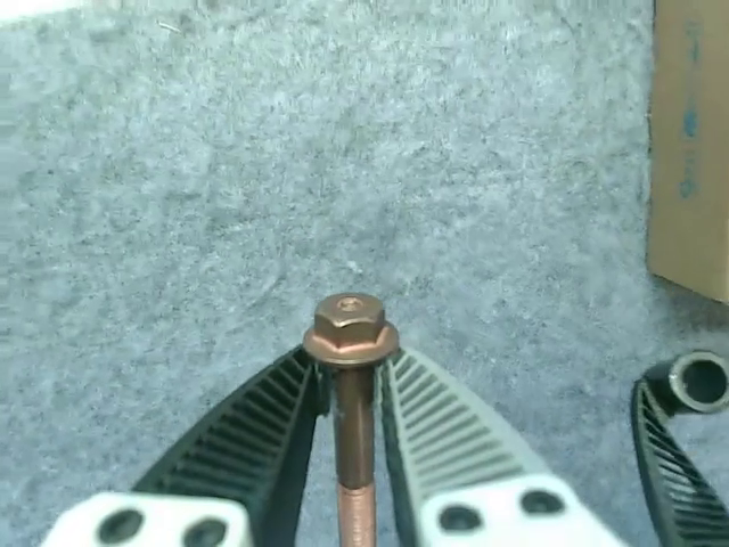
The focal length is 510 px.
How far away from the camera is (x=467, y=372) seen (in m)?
0.23

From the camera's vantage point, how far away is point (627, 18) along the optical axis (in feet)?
0.67

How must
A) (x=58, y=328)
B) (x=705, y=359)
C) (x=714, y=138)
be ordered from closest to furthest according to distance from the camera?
(x=705, y=359), (x=714, y=138), (x=58, y=328)

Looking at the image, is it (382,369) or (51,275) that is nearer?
(382,369)

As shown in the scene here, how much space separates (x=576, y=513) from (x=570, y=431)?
18.3 centimetres

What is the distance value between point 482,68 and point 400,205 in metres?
0.06

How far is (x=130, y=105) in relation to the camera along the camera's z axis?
208 millimetres

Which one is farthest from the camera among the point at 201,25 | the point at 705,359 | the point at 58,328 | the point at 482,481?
the point at 58,328

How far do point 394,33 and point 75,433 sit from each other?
222mm

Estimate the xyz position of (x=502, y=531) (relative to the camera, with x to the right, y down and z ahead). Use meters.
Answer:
(0.019, 0.035, 0.069)

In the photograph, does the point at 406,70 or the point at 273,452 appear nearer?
the point at 273,452

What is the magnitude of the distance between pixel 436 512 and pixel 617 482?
0.693 feet

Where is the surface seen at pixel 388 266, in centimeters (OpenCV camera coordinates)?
(1.1, -0.3, 22.1)

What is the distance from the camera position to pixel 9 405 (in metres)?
0.23

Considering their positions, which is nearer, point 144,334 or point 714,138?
point 714,138

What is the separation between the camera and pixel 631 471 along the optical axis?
241mm

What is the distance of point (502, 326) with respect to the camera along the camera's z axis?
22.7 cm

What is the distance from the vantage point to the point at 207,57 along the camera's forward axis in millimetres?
205

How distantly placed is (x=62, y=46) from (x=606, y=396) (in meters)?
0.27

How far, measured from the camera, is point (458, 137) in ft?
0.69

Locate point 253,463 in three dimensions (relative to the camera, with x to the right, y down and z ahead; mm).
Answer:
(-19, 33, 90)

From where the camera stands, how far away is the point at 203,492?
0.269 ft

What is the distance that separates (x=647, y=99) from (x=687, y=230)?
0.06m
